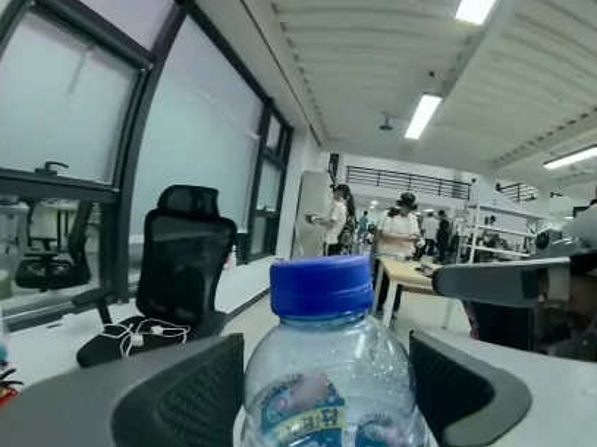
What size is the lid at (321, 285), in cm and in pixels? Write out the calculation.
Real size ≈ 3.4 cm
Opposite edges: (271, 288), (369, 284)
Apparent size = √((369 − 271)² + (288 − 284)²) = 98 px
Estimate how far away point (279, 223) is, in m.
3.706
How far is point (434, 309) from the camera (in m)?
3.087
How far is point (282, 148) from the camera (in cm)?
359.3
